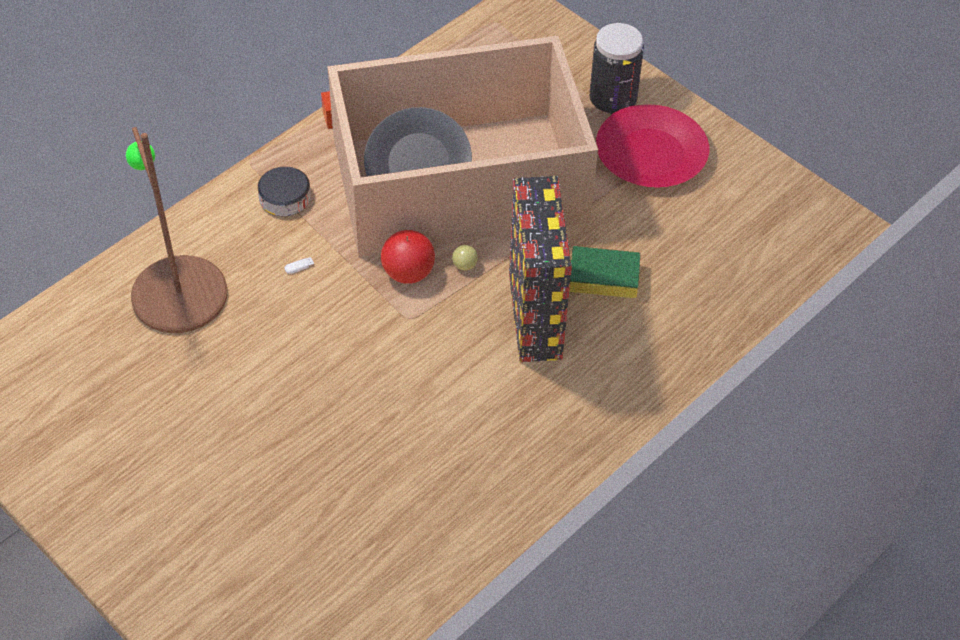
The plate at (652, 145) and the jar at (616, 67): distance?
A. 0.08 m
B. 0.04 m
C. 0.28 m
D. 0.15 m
D

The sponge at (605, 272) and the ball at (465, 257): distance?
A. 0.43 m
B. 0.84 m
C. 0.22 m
C

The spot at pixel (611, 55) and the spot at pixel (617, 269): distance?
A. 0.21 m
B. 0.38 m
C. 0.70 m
B

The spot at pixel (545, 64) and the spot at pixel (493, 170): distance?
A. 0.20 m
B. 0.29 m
B

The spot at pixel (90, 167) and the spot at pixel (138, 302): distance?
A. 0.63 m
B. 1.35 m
B

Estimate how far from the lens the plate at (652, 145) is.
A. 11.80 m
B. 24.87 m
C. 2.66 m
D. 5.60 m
C

